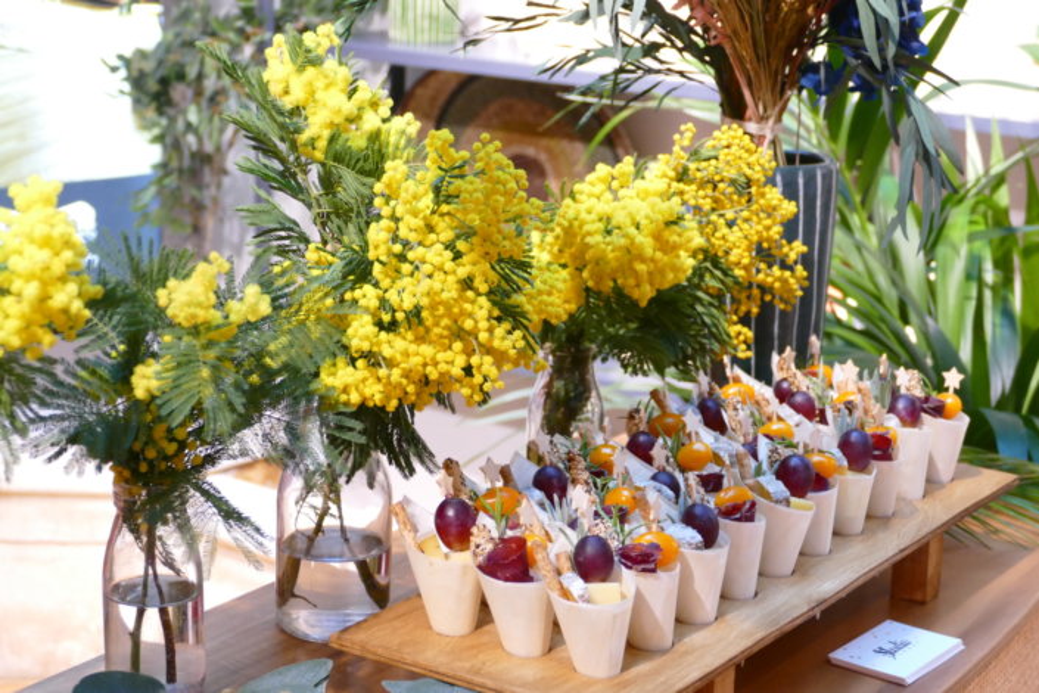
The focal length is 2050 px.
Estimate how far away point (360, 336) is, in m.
1.186
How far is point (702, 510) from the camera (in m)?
1.237
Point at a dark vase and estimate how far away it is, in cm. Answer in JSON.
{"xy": [818, 241], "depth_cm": 166.7}
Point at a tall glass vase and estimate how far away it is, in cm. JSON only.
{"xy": [332, 543], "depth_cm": 128.4}
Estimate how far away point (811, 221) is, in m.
1.650
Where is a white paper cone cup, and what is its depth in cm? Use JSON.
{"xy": [447, 591], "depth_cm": 121.7}
